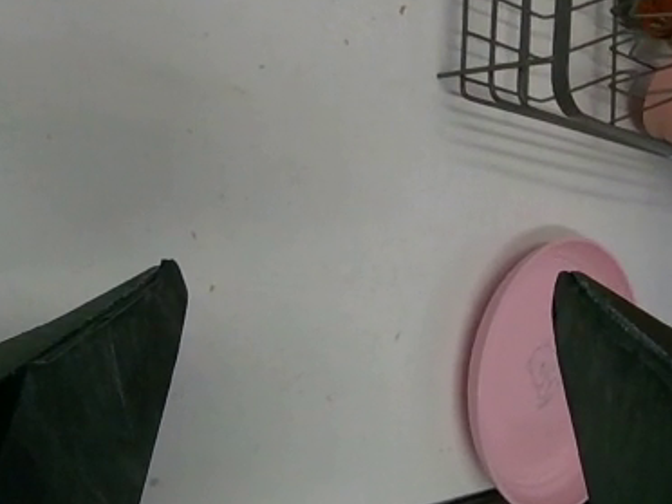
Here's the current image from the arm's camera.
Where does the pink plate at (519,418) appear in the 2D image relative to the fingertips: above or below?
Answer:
Below.
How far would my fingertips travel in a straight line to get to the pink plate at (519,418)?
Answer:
394 millimeters.
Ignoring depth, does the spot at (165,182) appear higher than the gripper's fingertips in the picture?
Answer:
Yes.
